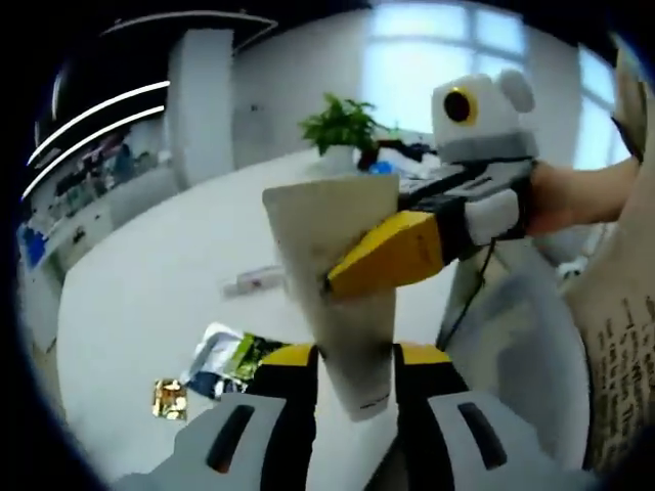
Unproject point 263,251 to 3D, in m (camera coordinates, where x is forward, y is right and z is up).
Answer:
(0.443, -0.182, 0.001)

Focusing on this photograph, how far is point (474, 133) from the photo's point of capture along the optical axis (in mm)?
110

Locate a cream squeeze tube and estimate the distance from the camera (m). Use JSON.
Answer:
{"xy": [333, 230], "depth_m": 0.080}

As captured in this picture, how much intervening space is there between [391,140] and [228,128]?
7.849 feet

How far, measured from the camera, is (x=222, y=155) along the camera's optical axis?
2330 millimetres

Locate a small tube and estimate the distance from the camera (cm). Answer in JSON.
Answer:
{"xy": [256, 278], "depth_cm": 33.6}

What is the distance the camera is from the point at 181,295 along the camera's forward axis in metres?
0.319

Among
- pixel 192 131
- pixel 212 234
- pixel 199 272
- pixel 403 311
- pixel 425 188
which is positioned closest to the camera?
pixel 425 188

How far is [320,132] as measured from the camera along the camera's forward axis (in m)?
0.849

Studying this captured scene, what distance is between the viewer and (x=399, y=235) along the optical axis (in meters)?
0.075

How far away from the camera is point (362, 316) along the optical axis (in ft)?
0.314

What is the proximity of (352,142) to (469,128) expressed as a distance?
82.9 cm

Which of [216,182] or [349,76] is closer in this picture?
[216,182]

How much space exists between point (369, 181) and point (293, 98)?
2.851 metres

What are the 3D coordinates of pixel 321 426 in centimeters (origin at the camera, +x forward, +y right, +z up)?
(18.0, -2.9, -19.1)

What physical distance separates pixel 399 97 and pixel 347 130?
1485 millimetres

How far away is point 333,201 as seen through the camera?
0.077 meters

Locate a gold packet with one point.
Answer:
(169, 399)

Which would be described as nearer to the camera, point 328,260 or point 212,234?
point 328,260

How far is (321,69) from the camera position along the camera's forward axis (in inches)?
70.90

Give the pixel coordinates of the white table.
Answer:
(154, 286)

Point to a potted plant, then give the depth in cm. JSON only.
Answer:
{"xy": [343, 128], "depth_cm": 77.9}
